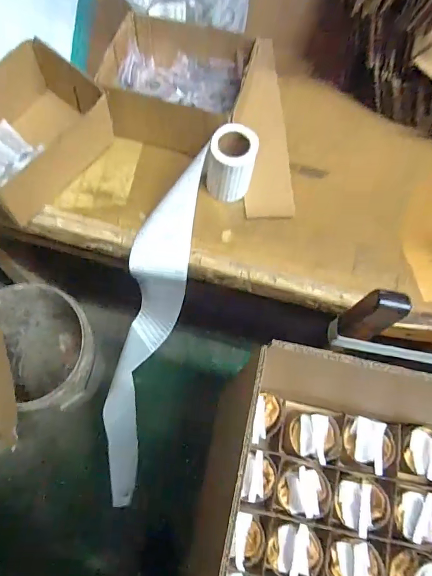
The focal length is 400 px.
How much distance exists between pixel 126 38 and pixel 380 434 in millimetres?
760

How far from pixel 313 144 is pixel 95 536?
1.21 meters

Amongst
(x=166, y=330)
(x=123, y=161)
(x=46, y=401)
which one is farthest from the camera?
(x=46, y=401)

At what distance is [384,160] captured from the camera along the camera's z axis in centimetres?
65.3

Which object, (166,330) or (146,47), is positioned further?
(166,330)

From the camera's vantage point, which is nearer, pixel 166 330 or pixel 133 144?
pixel 133 144

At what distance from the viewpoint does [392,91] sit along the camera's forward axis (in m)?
0.65

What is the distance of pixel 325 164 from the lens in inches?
25.52

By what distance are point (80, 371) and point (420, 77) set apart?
2.827 ft

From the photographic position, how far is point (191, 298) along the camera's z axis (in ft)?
2.45

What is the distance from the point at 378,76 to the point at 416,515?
2.274 ft

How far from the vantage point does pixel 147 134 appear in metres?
0.59

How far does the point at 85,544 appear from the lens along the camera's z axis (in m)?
1.13

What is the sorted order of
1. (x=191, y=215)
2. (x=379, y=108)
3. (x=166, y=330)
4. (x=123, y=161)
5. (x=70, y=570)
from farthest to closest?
1. (x=70, y=570)
2. (x=166, y=330)
3. (x=379, y=108)
4. (x=123, y=161)
5. (x=191, y=215)

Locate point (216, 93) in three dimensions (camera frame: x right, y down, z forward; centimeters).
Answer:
(-0.8, -29.2, 63.2)

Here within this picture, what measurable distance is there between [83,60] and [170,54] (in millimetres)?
142

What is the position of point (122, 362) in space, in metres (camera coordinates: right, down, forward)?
(-0.212, 0.165, 0.844)

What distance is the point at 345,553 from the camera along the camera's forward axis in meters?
0.65

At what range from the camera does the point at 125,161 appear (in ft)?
2.00

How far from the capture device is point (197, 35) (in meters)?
0.63

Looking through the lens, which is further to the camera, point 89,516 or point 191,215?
point 89,516

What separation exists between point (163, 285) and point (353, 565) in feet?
1.87

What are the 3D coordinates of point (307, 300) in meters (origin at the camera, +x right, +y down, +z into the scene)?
(0.119, 0.020, 0.573)
